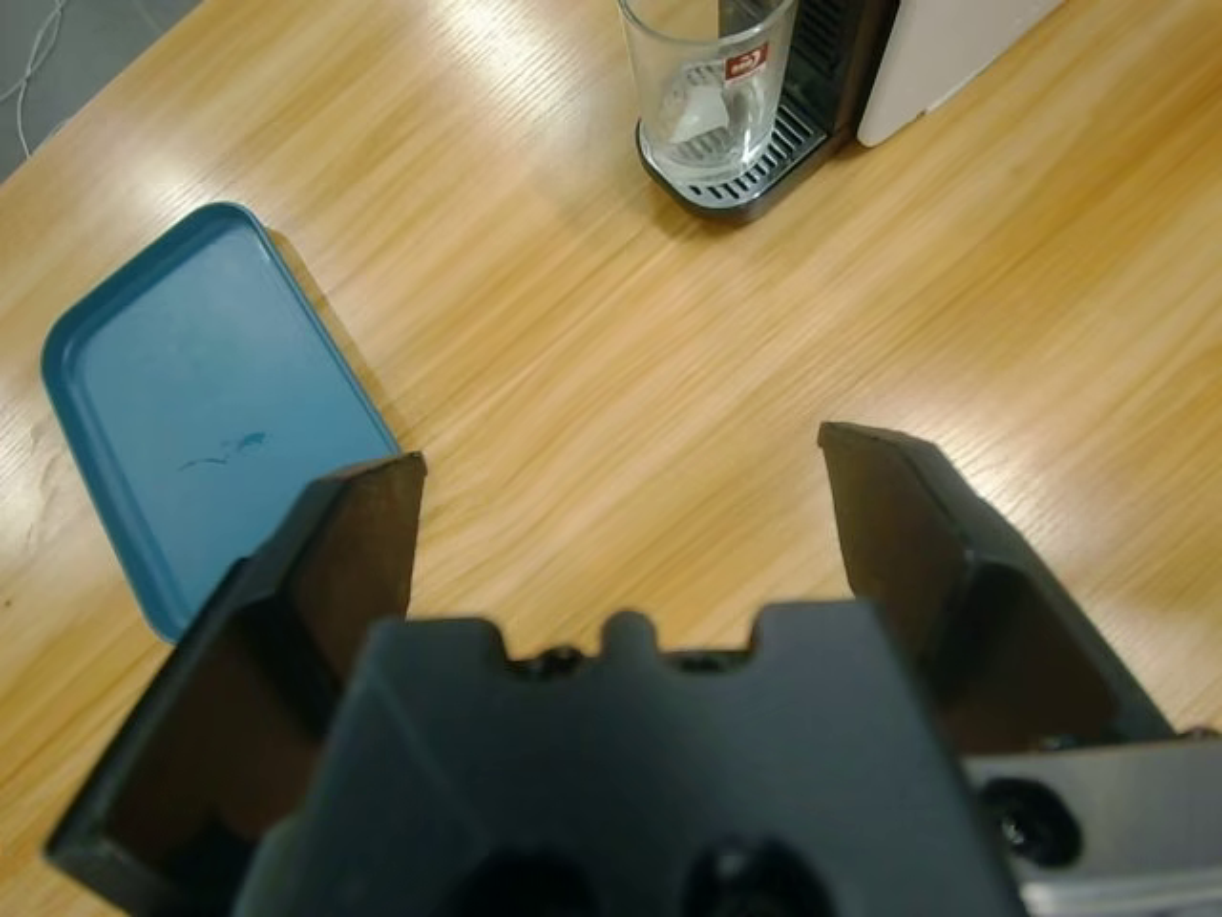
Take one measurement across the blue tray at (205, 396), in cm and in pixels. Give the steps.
Real size ~ 17.0 cm
Opposite edges: (88, 486), (327, 336)
Size in pixels = sqrt((327 - 88)**2 + (486 - 336)**2) = 282 px
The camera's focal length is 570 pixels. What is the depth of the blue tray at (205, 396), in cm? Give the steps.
Distance = focal length * real size / size in pixels = 570 * 17.0 / 282 = 34.4 cm
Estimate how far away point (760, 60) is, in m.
0.219
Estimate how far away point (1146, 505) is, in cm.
26.5
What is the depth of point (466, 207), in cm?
33.7
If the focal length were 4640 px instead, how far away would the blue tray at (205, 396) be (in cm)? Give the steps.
Distance = focal length * real size / size in pixels = 4640 * 17.0 / 282 = 279.7 cm
